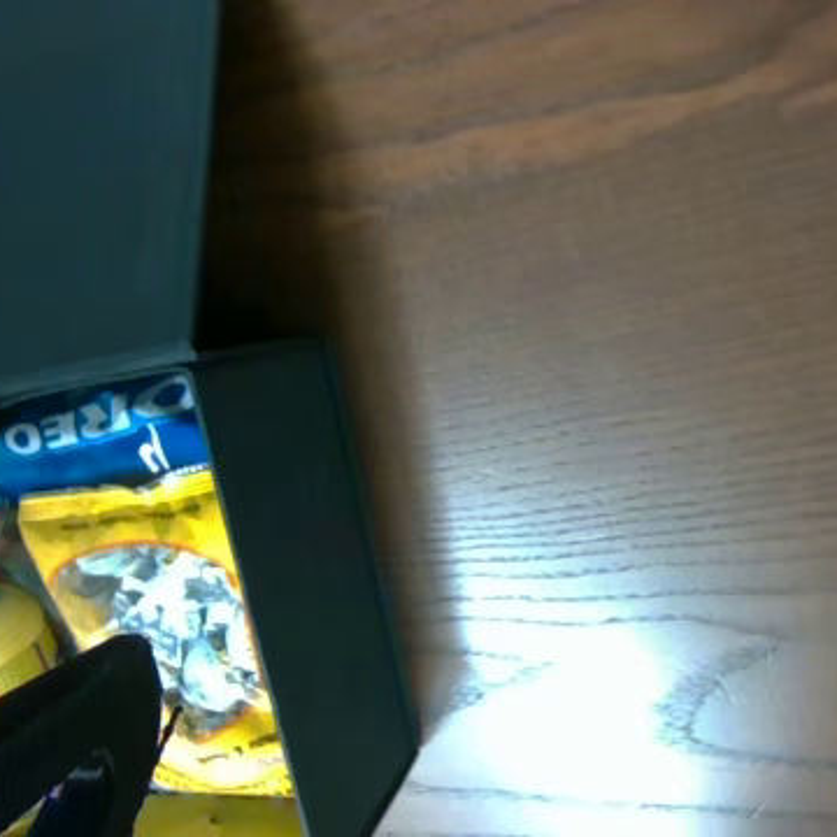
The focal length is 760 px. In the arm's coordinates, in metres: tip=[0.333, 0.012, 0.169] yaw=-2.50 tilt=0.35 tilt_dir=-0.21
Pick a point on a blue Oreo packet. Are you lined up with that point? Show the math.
Blue Oreo packet: pixel (112, 433)
Going straight down, the gripper lands at: (637, 429)
Offset right in the image ≈ -0.185 m
Offset up in the image ≈ -0.003 m
Image right, in the arm's axes = (cos(yaw), sin(yaw)) = (cos(-2.50), sin(-2.50)) = (-0.801, -0.598)
Image up, in the arm's axes = (-sin(yaw), cos(yaw)) = (0.598, -0.801)
Move = offset right × image right + offset up × image up = -0.185 × (-0.801, -0.598) + (-0.003) × (0.598, -0.801) = (0.146, 0.113) m
Target = tip + move = (0.333, 0.012) + (0.146, 0.113) = (0.479, 0.125) m
Length of the move = √(0.146² + 0.113²) = 0.185 m
Lined up (within 0.02 m)? 0.185 ≥ 0.02, so no
